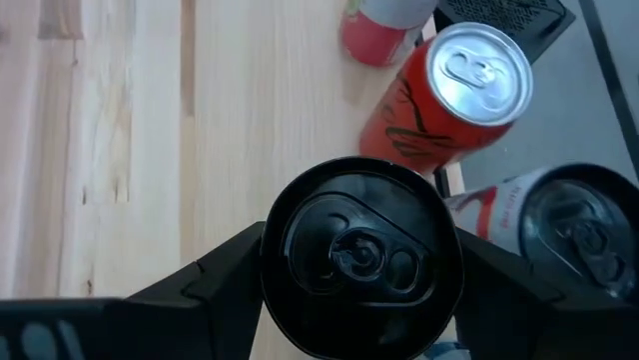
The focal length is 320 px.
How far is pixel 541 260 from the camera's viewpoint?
108mm

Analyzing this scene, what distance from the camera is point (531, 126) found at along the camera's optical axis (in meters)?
1.357

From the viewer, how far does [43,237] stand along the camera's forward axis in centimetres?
27.1

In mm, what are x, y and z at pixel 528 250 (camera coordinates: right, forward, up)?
(70, 109, -23)

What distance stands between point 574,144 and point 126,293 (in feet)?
5.443

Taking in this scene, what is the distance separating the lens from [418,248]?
88mm

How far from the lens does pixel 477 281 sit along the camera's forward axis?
0.080 m

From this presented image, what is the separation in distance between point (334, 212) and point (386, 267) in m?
0.020

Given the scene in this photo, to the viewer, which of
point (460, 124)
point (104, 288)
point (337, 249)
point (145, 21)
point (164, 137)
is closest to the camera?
point (337, 249)

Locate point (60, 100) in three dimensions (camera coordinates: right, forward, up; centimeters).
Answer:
(-24.6, 30.0, 7.6)

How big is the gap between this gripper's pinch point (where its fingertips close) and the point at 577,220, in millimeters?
79

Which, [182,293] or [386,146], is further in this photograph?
[386,146]

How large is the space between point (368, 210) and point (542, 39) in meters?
0.852

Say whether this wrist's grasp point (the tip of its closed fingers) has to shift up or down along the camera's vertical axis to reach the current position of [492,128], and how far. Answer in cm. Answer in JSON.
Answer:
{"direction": "up", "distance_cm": 4.4}

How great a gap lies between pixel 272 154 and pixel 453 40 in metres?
0.156

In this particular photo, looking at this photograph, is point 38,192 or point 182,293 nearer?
point 182,293

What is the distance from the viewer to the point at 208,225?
0.246 meters

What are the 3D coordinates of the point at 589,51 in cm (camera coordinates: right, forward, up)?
(123.0, 148.1, 60.1)

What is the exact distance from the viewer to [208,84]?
27.2 centimetres

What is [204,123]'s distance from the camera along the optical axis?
0.264 m

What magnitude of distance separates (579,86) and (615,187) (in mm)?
1728

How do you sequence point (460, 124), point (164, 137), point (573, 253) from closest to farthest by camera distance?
point (573, 253), point (460, 124), point (164, 137)

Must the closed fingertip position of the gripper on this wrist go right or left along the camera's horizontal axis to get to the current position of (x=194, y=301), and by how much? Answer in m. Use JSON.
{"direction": "left", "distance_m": 0.034}

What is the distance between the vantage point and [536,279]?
6.7 cm

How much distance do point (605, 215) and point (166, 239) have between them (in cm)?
29.3

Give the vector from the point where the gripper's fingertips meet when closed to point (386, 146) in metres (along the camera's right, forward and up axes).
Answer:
(0.031, 0.103, 0.042)

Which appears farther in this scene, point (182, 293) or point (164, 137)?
point (164, 137)
